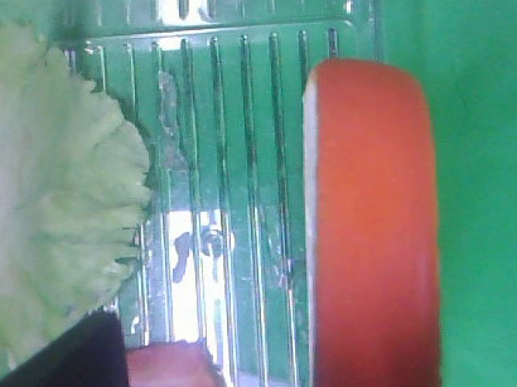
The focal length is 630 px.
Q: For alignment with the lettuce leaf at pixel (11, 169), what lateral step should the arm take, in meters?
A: The lateral move that lines the hand up with the lettuce leaf at pixel (11, 169) is 0.100 m left.
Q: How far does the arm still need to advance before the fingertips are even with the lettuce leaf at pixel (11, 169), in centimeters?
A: In the gripper's forward direction, the gap from the tips to the lettuce leaf at pixel (11, 169) measures 9.4 cm.
